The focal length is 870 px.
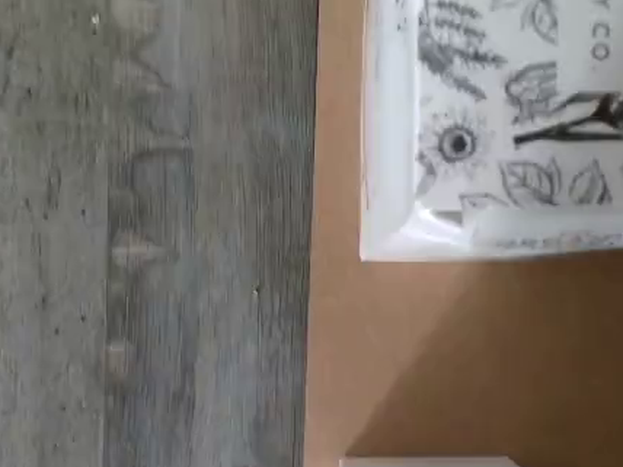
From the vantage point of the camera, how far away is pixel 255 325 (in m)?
0.41

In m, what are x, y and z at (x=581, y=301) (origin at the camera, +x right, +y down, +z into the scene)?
(0.104, 0.026, 0.334)

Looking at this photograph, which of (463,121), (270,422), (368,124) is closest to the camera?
(463,121)

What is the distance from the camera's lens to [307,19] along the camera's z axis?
418 mm

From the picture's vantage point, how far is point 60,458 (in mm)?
398

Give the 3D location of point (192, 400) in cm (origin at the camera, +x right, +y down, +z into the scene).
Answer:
(-5.5, 7.7, 40.2)

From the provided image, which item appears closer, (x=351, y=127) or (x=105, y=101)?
(x=351, y=127)

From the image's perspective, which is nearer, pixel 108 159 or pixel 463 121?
pixel 463 121

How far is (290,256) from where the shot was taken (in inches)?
16.09

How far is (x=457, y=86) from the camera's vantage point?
157 mm

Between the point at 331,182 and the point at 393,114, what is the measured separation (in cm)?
14.5

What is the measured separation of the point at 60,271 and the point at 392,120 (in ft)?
0.81

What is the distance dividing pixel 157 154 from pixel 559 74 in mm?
280

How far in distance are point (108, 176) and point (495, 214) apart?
284 millimetres

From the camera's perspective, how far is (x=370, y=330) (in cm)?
33.6

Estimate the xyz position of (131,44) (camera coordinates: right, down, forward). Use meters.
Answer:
(-0.082, -0.086, 0.415)

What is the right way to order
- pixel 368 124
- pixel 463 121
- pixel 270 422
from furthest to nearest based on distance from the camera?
pixel 270 422 → pixel 368 124 → pixel 463 121

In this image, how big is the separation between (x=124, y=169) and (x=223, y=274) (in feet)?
0.21

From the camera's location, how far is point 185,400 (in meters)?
0.40

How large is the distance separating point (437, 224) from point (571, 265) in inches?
7.45

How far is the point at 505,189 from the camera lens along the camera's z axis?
15.3cm

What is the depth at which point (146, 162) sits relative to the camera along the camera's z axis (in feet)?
1.35

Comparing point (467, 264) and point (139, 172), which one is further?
point (139, 172)
